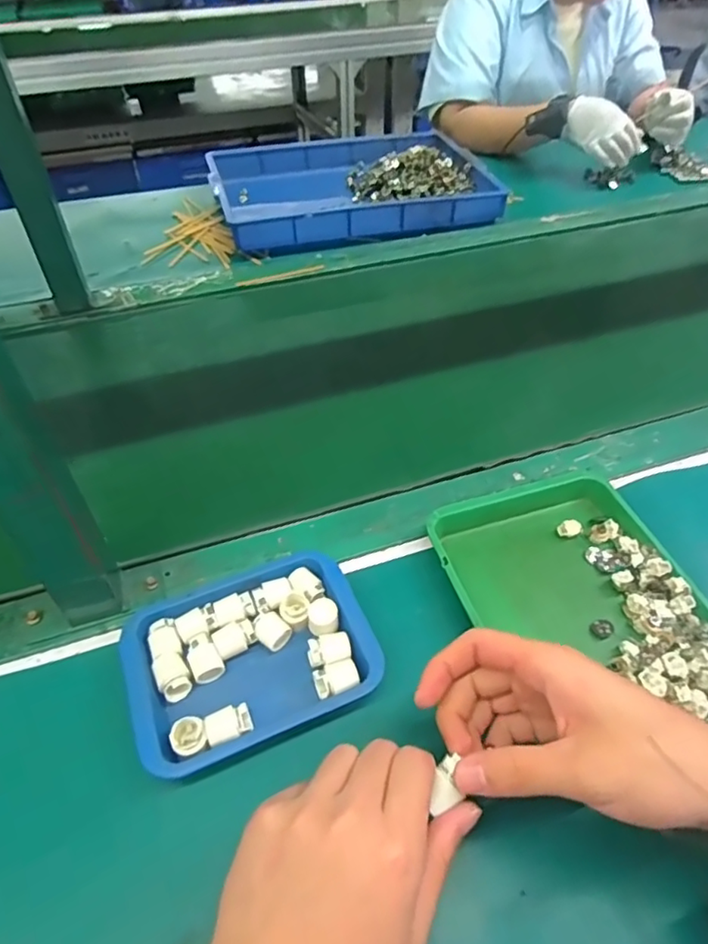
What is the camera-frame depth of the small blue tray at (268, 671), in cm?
40.1
